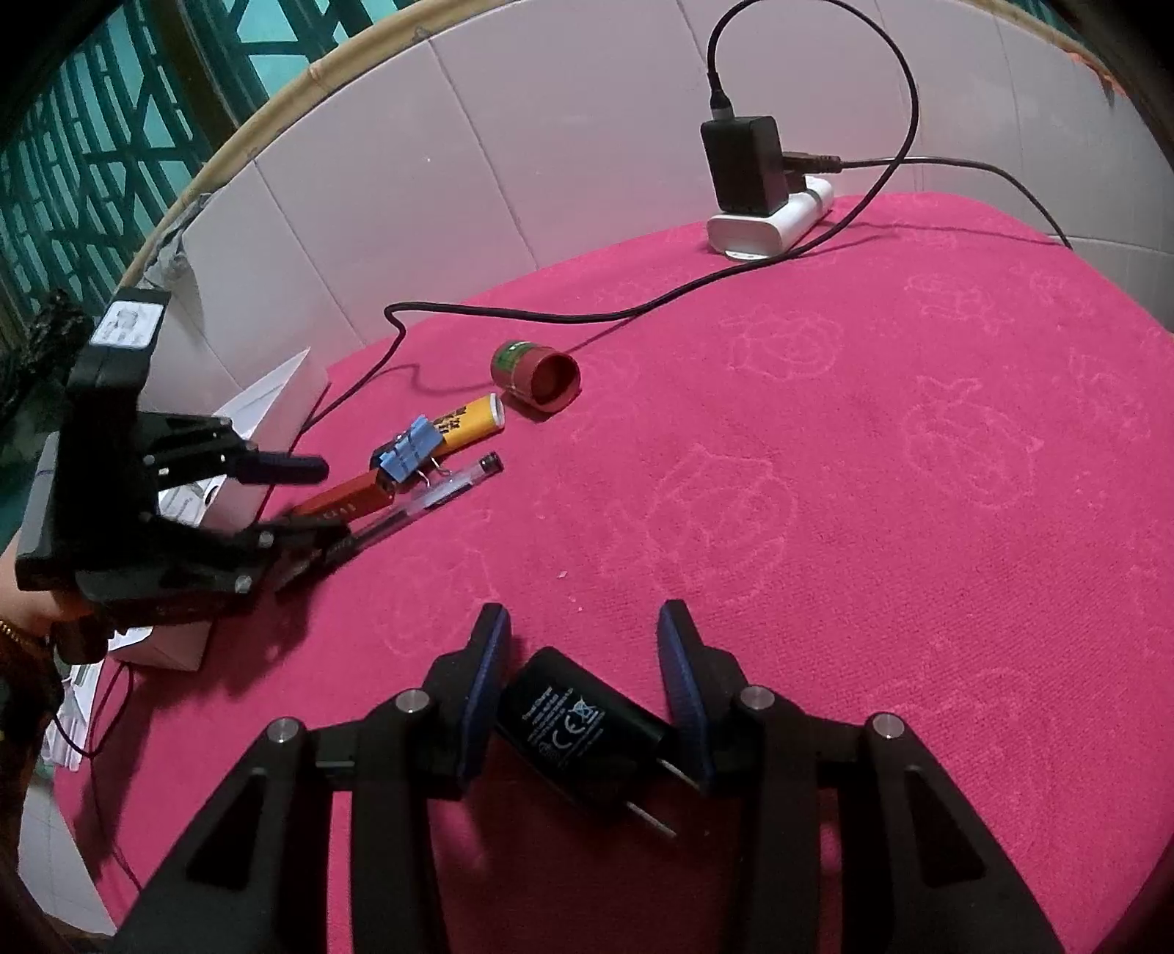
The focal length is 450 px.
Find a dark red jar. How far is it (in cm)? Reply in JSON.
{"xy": [540, 375], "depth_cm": 20.4}
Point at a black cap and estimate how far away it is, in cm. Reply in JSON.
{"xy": [493, 462], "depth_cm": 19.9}
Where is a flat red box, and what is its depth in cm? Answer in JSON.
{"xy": [345, 500], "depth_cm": 20.2}
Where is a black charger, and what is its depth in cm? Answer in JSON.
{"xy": [746, 166], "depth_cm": 20.8}
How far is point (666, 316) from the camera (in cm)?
23.8
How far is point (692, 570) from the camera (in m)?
0.136
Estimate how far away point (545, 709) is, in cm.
9.8
